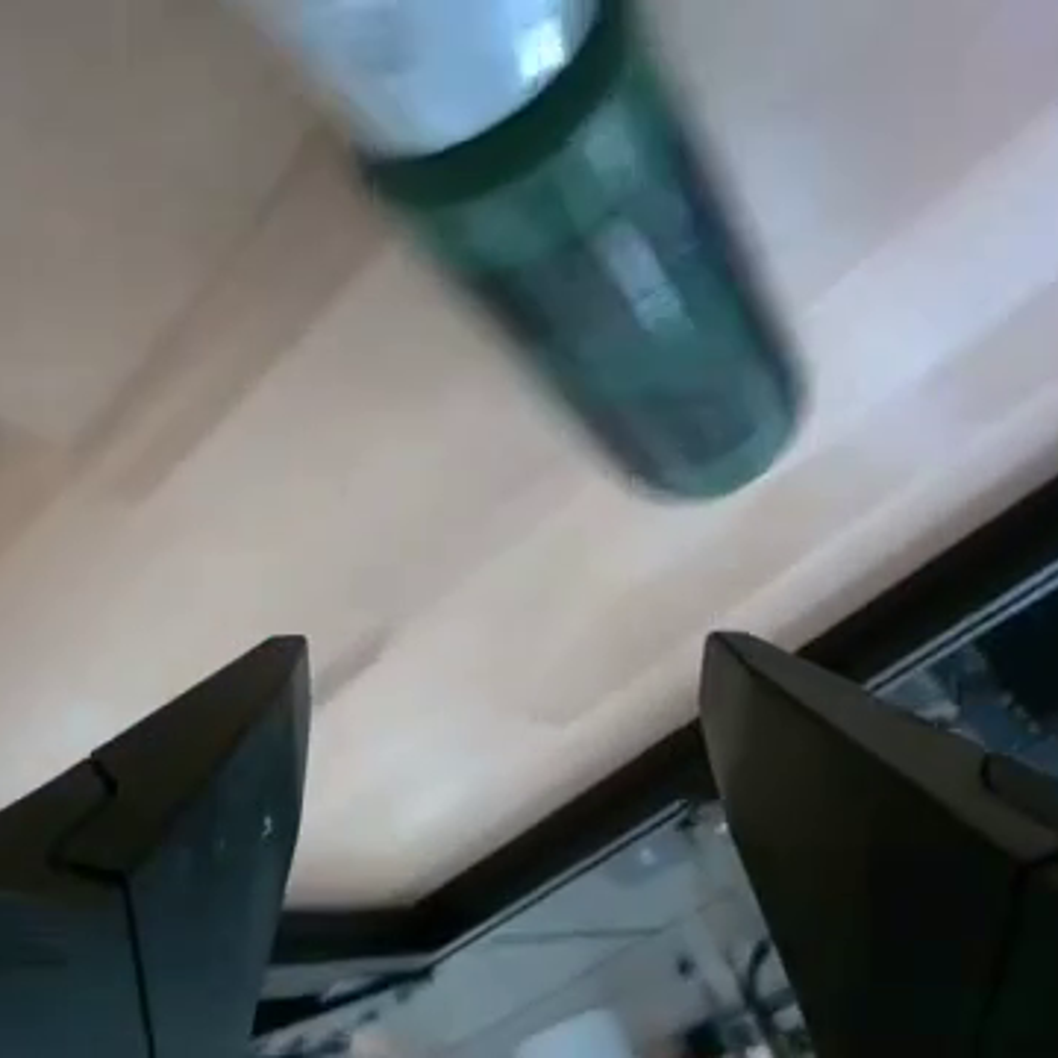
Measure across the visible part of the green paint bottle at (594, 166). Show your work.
True size ≈ 3.0 cm
Edges: (450, 272), (675, 107)
Apparent size = sqrt((675 - 450)^2 + (272 - 107)^2) = 279 px
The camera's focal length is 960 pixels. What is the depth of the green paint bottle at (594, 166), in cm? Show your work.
Distance = focal length * true size / apparent size = 960 * 3.0 / 279 = 10.3 cm
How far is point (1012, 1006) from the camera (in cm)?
6.3
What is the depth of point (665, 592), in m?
0.25
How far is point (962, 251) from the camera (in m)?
0.18
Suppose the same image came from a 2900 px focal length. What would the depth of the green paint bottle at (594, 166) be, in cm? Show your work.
Distance = focal length * true size / apparent size = 2900 * 3.0 / 279 = 31.2 cm
